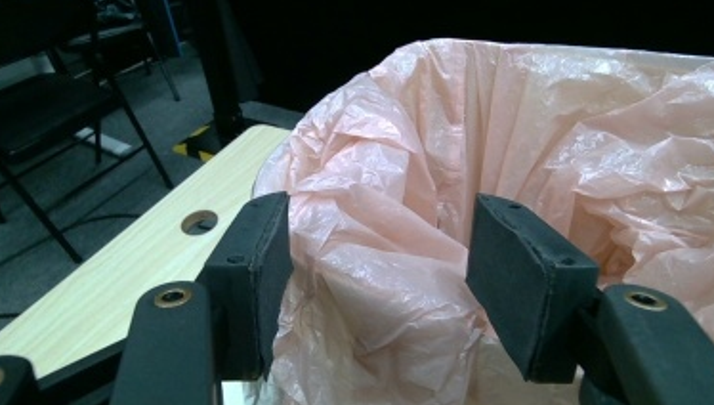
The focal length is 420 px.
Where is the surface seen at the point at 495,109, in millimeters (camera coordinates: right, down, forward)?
(72, -48, 218)

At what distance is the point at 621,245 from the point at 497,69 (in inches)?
4.05

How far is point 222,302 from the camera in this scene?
0.074 meters

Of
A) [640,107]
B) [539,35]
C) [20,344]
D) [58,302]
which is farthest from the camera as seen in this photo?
[539,35]

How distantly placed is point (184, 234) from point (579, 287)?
54.0 centimetres

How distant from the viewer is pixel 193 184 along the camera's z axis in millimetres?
621

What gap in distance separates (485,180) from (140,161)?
1.831 m

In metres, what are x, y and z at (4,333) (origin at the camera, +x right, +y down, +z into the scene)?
(-0.381, 0.141, 0.432)

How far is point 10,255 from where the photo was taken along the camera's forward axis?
1373mm

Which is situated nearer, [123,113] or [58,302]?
[58,302]

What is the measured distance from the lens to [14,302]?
1.229 meters

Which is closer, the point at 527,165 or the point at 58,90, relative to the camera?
the point at 527,165

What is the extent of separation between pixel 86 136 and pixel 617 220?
211.8 cm

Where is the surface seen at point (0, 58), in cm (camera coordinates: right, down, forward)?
(-92.2, -37.4, 104.2)

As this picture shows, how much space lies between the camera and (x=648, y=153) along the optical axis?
18.0cm

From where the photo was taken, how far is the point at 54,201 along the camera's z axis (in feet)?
5.112

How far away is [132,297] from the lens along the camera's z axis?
46.5cm

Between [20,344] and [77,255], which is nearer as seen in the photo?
[20,344]

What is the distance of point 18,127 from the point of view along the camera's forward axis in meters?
1.170

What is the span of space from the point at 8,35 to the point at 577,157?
1344mm

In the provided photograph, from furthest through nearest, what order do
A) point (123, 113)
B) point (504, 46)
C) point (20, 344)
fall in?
point (123, 113) → point (20, 344) → point (504, 46)

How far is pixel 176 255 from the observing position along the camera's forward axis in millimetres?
512
